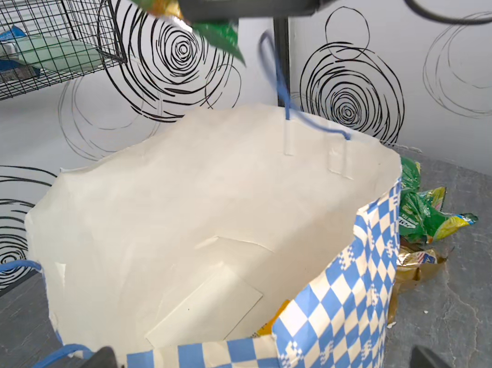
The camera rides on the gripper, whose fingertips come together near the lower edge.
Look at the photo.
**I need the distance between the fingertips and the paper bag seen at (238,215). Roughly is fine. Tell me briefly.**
Close to 33 centimeters.

